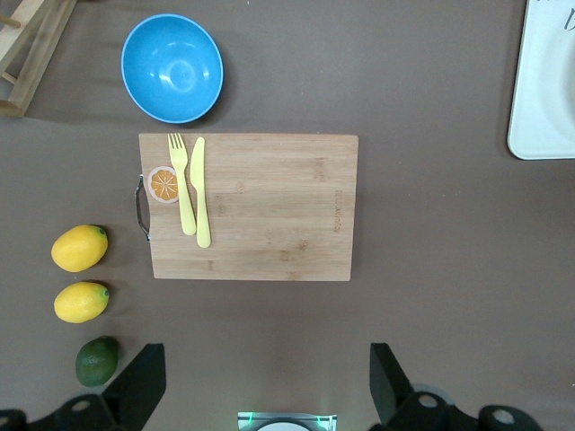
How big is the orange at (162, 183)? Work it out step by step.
Real span ≈ 5.5 cm
Opposite edges: (162, 166), (162, 202)
Span in pixels = 202 - 166 = 36 px
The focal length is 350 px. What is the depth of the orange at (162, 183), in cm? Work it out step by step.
Depth = focal length * real span / span in pixels = 350 * 5.5 / 36 = 53.5 cm
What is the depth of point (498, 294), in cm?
59.8
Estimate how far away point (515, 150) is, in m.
0.528
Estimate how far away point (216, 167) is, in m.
0.528
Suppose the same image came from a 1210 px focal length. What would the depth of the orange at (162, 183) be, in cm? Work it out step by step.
Depth = focal length * real span / span in pixels = 1210 * 5.5 / 36 = 184.9 cm
